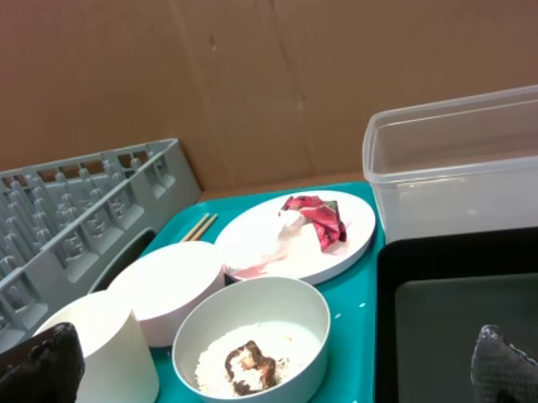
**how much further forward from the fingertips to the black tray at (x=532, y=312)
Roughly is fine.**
Depth-wise, along the approach, the black tray at (x=532, y=312) lies in front of the fingers by 17 cm.

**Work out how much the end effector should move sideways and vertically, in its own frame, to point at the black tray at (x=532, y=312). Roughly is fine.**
The in-plane displacement from the gripper axis to the black tray at (x=532, y=312) amounts to 19 cm to the right and 14 cm down.

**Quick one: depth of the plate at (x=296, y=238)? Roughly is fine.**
The range from the camera to the plate at (x=296, y=238) is 44 cm.

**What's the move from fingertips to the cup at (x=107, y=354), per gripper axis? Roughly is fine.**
For the jaws to reach the cup at (x=107, y=354), they need to travel 11 cm to the left, 14 cm down and 14 cm forward.

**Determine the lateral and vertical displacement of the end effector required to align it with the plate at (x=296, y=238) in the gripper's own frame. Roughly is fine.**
The in-plane displacement from the gripper axis to the plate at (x=296, y=238) amounts to 2 cm to the right and 15 cm down.

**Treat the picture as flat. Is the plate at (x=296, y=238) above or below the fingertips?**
In the picture, the plate at (x=296, y=238) is above the fingertips.

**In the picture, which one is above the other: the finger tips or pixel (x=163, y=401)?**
In the picture, the finger tips are above pixel (x=163, y=401).

